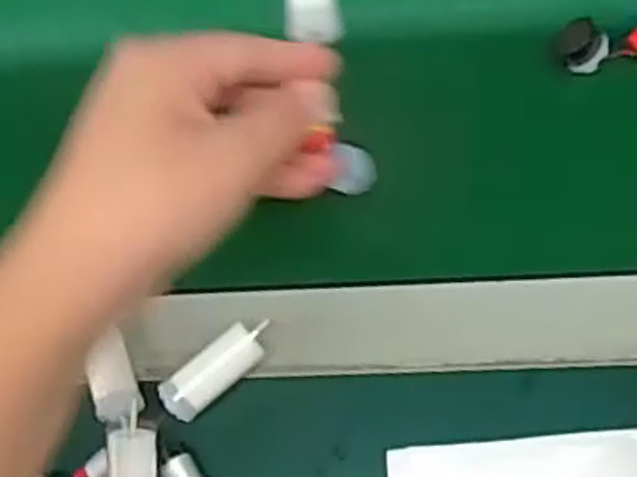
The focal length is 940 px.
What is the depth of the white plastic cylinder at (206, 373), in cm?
41.9
